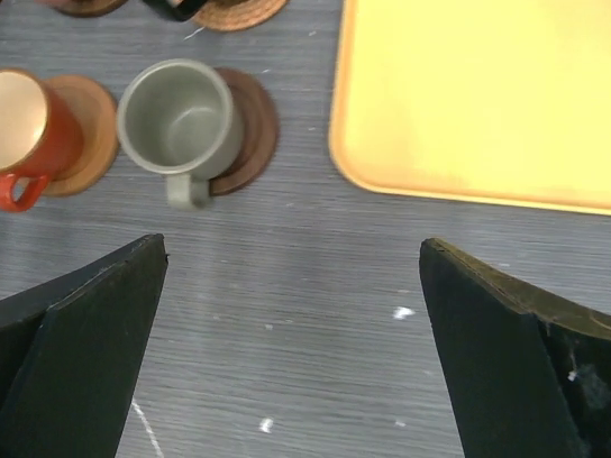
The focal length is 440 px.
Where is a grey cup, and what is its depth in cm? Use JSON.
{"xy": [180, 124], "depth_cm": 30.2}
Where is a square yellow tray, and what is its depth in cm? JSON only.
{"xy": [499, 81], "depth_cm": 28.5}
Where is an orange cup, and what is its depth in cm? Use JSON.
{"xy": [15, 131], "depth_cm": 25.5}
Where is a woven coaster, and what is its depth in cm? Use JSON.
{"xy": [247, 8], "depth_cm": 31.3}
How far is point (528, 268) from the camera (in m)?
0.264
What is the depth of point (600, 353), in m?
0.061
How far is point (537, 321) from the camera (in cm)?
7.8
